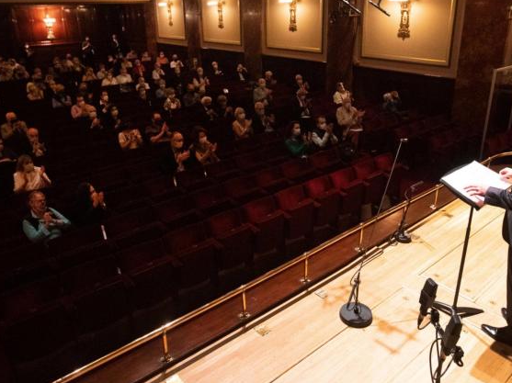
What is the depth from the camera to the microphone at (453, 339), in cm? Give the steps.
Edges: (457, 315), (455, 362)
Actual span across the line of sight ~ 22.1 cm
Span in the image = sqrt((457 - 455)**2 + (362 - 315)**2) = 47 px
Focal length ~ 420 px
Distance from the camera = focal length * actual span / span in the image = 420 * 22.1 / 47 = 197.5 cm
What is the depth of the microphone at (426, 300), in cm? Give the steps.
Edges: (429, 277), (419, 329)
Actual span across the line of sight ~ 27.8 cm
Span in the image = sqrt((429 - 419)**2 + (329 - 277)**2) = 53 px
Distance from the camera = focal length * actual span / span in the image = 420 * 27.8 / 53 = 220.3 cm
